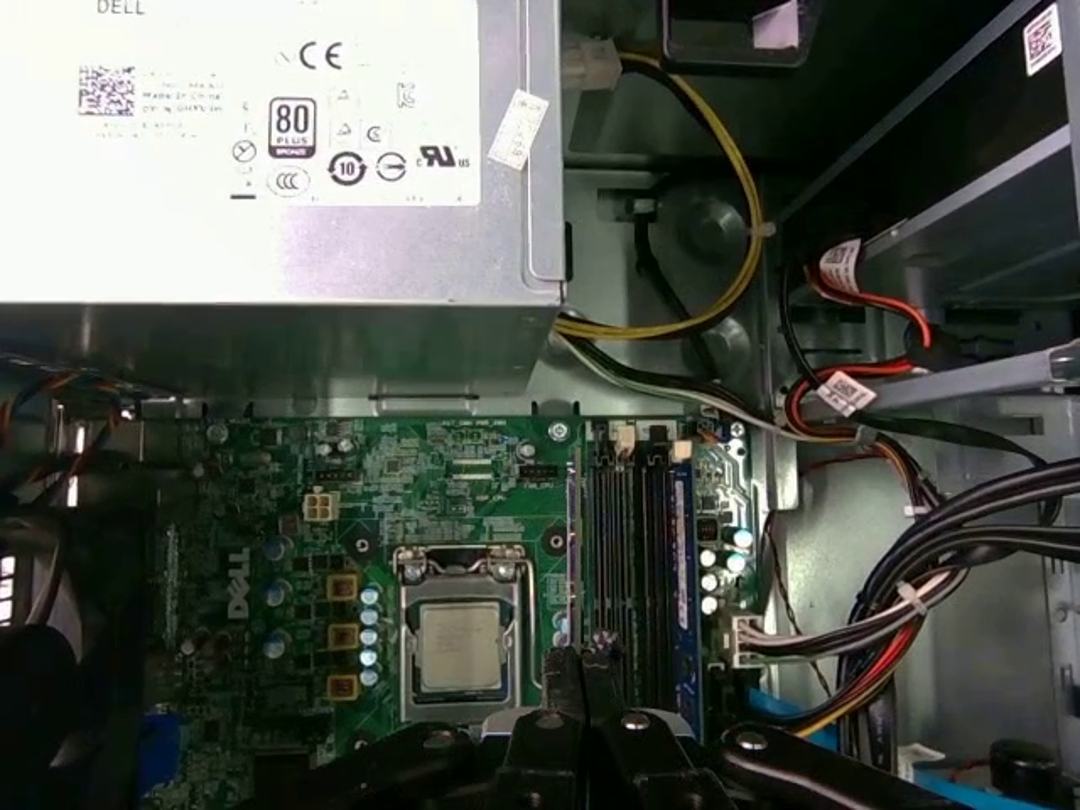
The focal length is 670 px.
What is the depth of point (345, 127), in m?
0.13
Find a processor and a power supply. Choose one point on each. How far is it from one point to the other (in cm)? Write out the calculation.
Processor: at (459, 648), depth ~ 25.1 cm
Power supply: at (272, 152), depth ~ 12.5 cm
Offset across the image ~ 13.9 cm
Depth offset = 25.1 - 12.5 = 12.6 cm
Total distance = sqrt(offset across the image**2 + depth offset**2) = sqrt(13.9**2 + 12.6**2) = 18.8 cm
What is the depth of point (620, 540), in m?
0.26
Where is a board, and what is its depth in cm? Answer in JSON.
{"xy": [458, 475], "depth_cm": 26.2}
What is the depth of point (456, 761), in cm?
10.5
